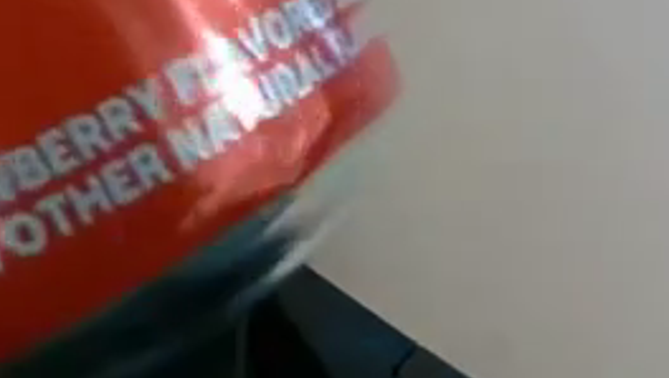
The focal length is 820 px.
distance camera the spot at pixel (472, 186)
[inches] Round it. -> 6
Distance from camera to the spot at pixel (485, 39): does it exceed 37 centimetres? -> no
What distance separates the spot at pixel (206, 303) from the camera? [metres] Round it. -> 0.08
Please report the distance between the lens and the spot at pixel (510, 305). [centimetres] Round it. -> 13
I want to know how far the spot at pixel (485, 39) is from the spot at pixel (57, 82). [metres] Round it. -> 0.10
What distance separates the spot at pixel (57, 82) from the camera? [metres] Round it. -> 0.07
